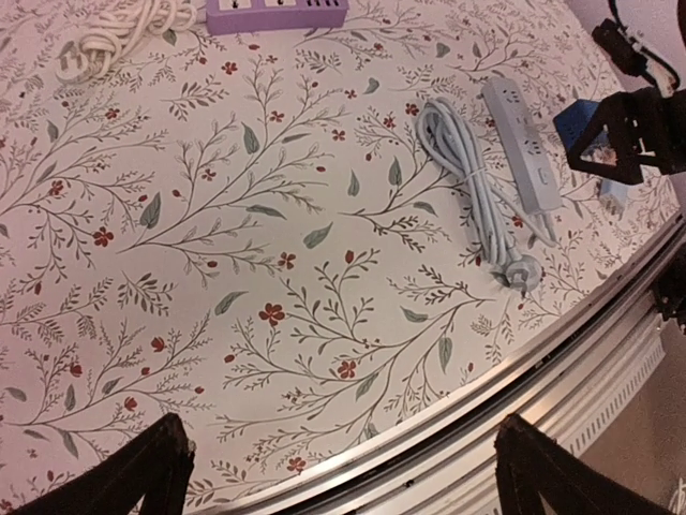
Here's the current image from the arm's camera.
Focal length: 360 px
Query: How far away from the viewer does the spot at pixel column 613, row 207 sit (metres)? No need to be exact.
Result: 0.41 m
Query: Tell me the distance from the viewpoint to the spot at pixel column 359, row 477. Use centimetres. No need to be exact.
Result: 28 cm
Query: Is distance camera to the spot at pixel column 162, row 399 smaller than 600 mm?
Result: yes
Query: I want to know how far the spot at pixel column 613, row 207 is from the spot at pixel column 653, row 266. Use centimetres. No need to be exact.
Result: 14 cm
